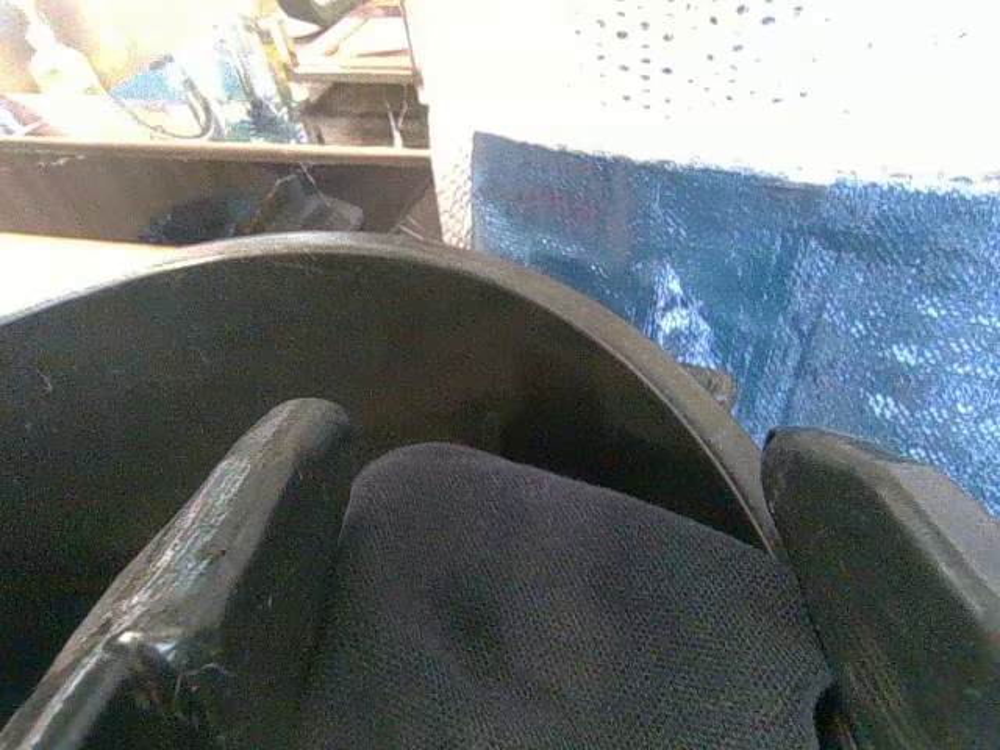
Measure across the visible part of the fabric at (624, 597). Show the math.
Actual size ≈ 6.7 cm
Edges: (333, 597), (799, 597)
Size in the image = 799 − 333 = 466 px
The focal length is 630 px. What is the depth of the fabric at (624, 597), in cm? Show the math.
Distance = focal length × actual size ÷ size in the image = 630 × 6.7 ÷ 466 = 9.1 cm
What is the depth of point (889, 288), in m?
0.250
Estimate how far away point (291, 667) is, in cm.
7.4
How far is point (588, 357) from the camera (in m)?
0.159
